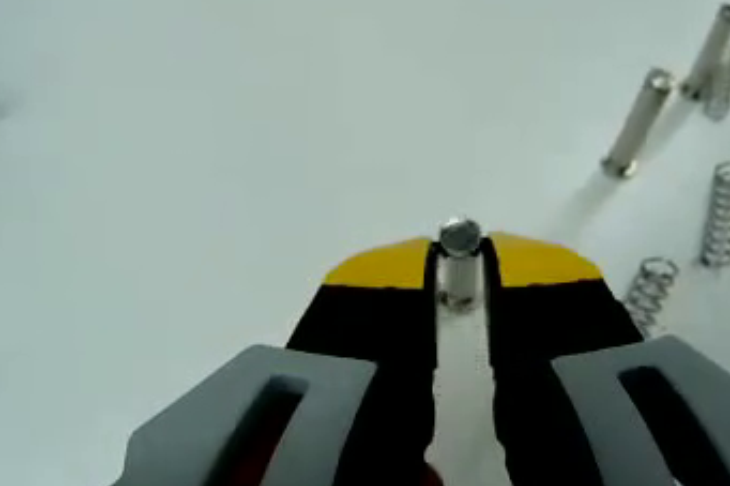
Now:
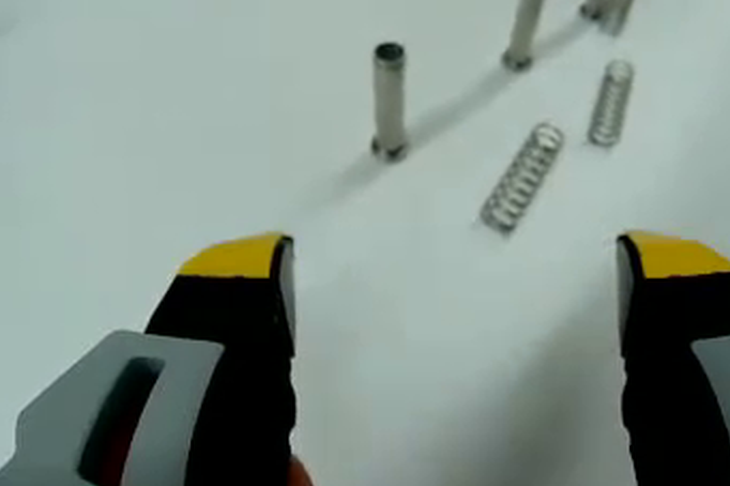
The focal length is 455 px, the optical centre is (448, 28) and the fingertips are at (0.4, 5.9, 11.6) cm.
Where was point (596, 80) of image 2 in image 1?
[704, 183]
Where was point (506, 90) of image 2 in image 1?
[609, 204]
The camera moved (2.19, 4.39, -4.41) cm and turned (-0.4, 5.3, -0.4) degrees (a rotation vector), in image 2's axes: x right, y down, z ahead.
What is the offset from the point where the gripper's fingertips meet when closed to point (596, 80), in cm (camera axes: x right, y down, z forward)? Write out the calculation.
Same point in image 1: (704, 183)
Lens distortion: too large to triangulate
Depth ≈ 23.9 cm
Right of the camera ≈ 8.1 cm
Down from the camera ≈ 2.8 cm
Offset = (right, down, depth) - fingertips = (8.1, 2.8, 23.9) - (0.4, 5.9, 11.6) = (7.7, -3.1, 12.3) cm
Is that point where the fingertips would close? no
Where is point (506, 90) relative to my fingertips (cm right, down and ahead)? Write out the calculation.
Same point in image 1: (609, 204)
Lens distortion: too large to triangulate
Depth ≈ 22.8 cm
Right of the camera = (x - centre x) * depth / focal length = (506 - 448) * 22.8 / 455 = 2.9 cm
Down from the camera = (y - centre y) * depth / focal length = (90 - 28) * 22.8 / 455 = 3.1 cm
Offset = (right, down, depth) - fingertips = (2.9, 3.1, 22.8) - (0.4, 5.9, 11.6) = (2.5, -2.8, 11.2) cm
Is that point where the fingertips would close? no
